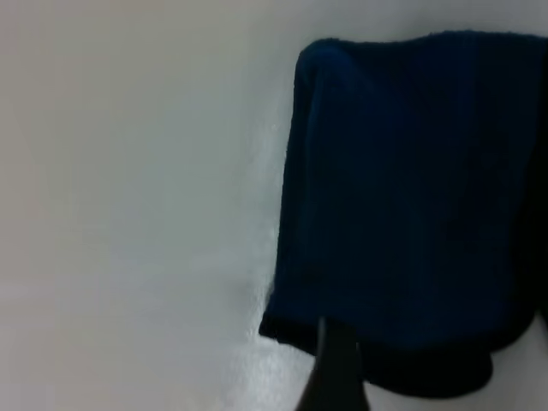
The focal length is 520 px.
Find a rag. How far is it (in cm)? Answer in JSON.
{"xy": [411, 189], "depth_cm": 19.9}
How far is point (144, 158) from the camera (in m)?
0.23
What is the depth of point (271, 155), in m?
0.22
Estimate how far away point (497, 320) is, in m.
0.20
